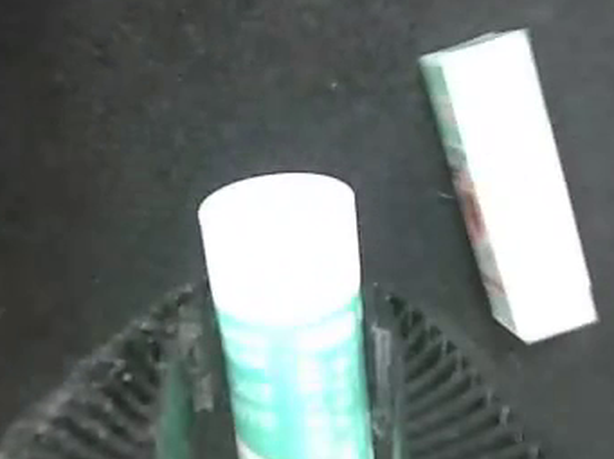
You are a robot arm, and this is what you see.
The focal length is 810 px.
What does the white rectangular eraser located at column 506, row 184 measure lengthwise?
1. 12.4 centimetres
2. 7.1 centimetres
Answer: 2
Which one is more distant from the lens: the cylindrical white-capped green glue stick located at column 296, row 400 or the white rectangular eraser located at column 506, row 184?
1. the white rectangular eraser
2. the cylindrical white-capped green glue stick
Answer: 1
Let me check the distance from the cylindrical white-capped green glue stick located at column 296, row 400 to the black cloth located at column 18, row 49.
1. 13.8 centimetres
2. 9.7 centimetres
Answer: 2
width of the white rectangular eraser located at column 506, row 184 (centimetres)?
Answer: 2.4 centimetres
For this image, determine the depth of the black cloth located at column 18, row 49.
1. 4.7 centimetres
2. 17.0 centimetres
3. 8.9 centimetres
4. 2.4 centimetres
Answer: 2
